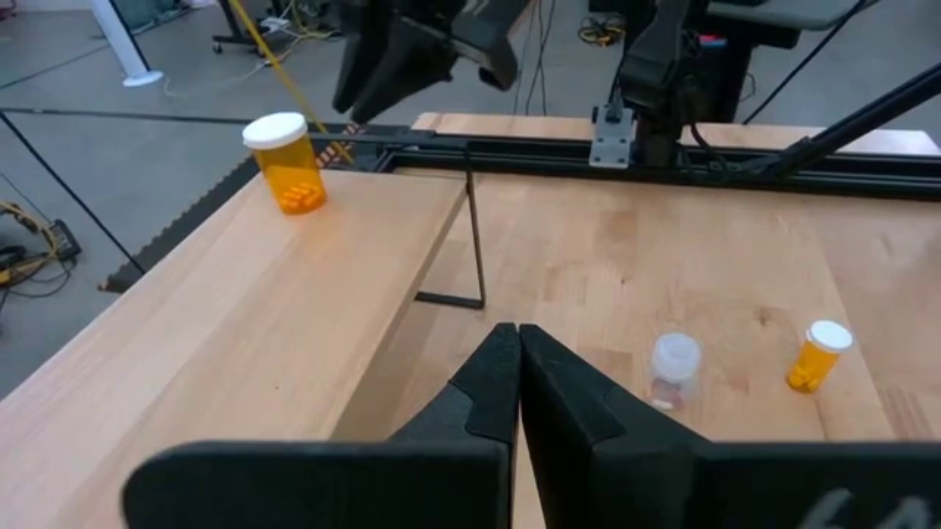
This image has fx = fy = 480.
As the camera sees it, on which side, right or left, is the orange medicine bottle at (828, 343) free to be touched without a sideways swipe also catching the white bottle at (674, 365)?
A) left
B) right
B)
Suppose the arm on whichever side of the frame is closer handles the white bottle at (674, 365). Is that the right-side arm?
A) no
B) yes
B)
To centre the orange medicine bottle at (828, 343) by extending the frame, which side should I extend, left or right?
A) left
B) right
B)
